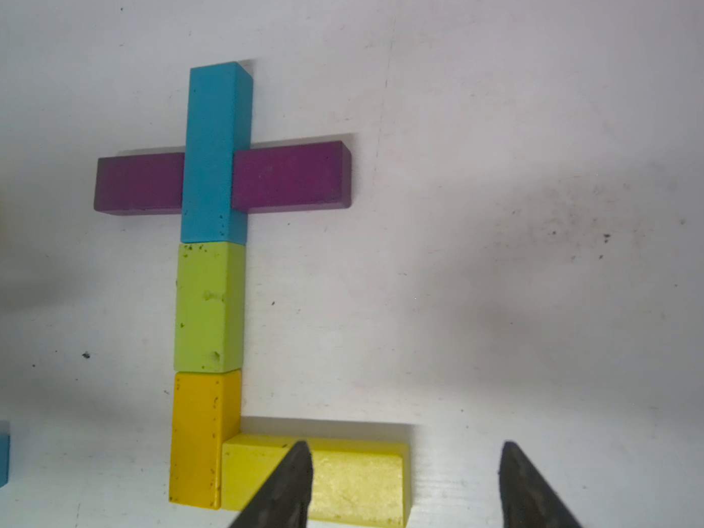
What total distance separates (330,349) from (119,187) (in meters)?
0.147

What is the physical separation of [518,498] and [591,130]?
5.73 inches

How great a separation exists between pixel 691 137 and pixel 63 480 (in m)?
0.368

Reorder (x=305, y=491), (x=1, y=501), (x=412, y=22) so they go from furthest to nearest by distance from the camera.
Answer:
1. (x=1, y=501)
2. (x=412, y=22)
3. (x=305, y=491)

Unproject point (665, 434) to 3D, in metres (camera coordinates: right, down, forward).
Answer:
(0.128, 0.065, 0.122)

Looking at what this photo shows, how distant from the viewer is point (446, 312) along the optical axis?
15.6 cm

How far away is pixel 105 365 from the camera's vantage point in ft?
0.723

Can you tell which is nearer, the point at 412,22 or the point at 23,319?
the point at 412,22

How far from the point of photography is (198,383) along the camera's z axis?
0.593 feet

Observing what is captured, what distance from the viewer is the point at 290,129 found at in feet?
0.637

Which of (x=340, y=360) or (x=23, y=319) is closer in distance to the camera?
(x=340, y=360)

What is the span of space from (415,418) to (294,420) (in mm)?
62

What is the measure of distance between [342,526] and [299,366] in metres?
0.074

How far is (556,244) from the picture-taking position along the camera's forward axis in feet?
0.468

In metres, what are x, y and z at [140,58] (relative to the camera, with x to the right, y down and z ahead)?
(-0.130, -0.120, 0.235)

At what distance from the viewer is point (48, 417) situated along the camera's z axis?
0.231m

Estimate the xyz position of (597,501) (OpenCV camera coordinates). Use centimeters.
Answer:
(10.3, 9.3, 12.8)

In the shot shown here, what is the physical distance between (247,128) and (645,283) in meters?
0.209

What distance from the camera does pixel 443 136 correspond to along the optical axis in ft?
0.541

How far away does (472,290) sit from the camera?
153 mm

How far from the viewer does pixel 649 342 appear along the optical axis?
4.99 inches

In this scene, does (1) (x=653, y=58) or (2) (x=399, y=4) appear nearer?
(1) (x=653, y=58)

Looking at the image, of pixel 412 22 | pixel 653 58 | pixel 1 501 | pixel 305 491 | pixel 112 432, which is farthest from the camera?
pixel 1 501
